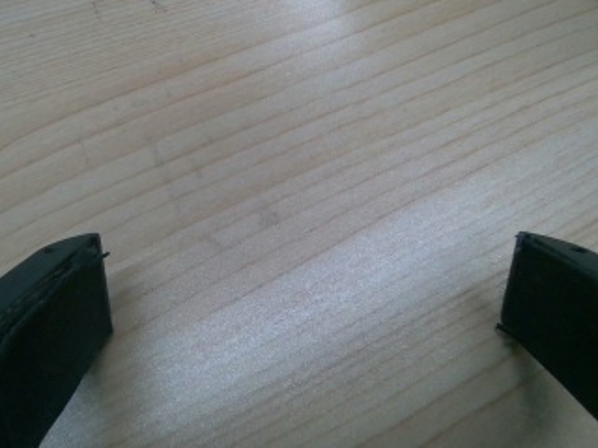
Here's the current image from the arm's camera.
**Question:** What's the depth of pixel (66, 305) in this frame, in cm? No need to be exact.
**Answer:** Approximately 7 centimetres.

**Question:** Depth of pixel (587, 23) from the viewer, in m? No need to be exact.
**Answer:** The camera is 0.15 metres from pixel (587, 23).

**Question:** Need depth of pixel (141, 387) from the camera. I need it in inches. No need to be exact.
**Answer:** Somewhere near 3 inches.

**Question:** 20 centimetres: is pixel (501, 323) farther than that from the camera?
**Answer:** no

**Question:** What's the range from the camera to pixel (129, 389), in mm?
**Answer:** Roughly 88 millimetres from the viewpoint.

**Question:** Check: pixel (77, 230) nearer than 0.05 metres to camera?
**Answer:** no

